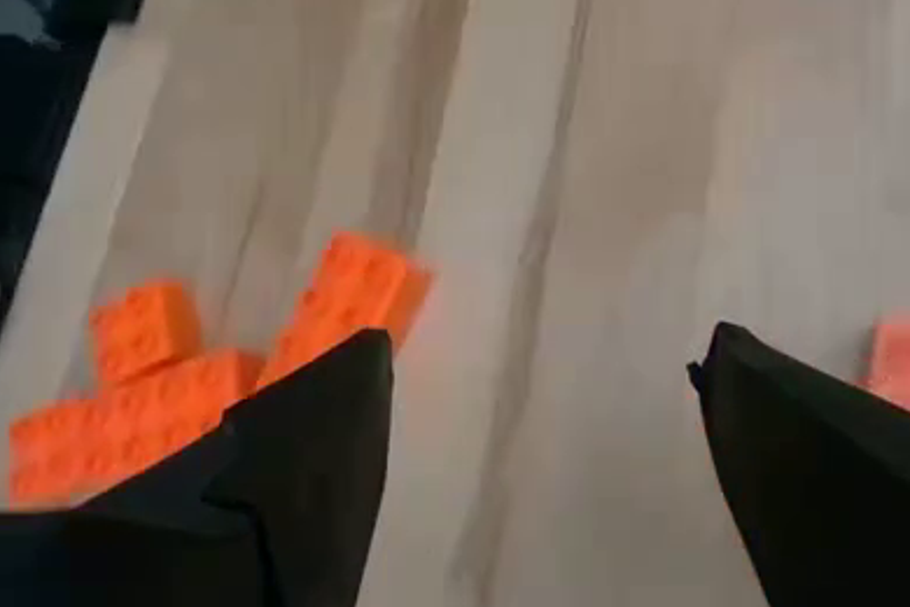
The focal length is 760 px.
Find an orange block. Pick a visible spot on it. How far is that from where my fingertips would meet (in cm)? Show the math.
Where the fingertips would meet: pixel (556, 354), depth ≈ 10.9 cm
Orange block: pixel (145, 328), depth ≈ 25.9 cm
Ahead = object depth - fingertip depth = 25.9 - 10.9 = 15.0 cm
Right of the fingertips ≈ -12.6 cm
Down from the fingertips ≈ 1.7 cm
Distance = √(ahead² + right² + down²) = √(15.0² + (-12.6)² + 1.7²) = 19.7 cm
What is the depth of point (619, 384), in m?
0.22
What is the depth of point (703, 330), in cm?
21.5
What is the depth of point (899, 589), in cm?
6.4
